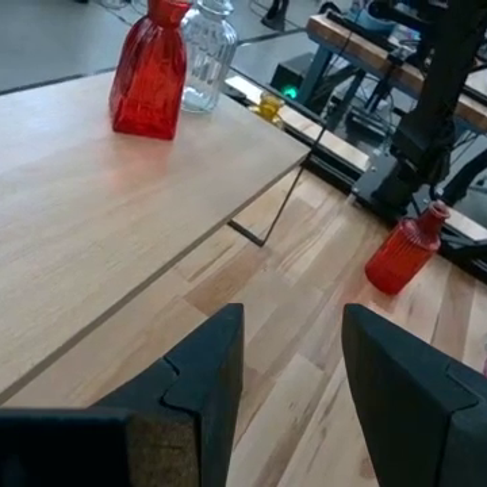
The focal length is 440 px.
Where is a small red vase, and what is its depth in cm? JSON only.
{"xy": [411, 244], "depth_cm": 53.5}
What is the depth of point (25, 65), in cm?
216.6
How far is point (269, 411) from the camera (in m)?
0.394
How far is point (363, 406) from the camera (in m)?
0.091
